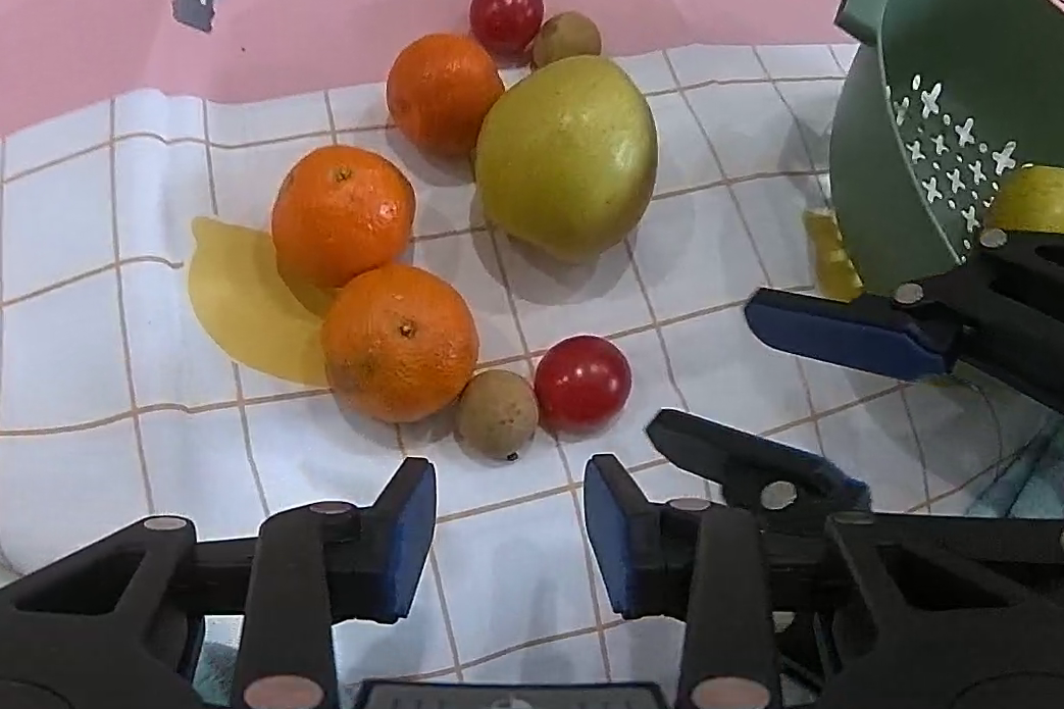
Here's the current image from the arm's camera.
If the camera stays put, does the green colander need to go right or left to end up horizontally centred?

Left.

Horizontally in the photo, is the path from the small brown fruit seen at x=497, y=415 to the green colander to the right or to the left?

Right.

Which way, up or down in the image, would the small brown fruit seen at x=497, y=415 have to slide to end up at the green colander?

Up.

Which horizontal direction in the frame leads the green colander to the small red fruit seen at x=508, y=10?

Left.

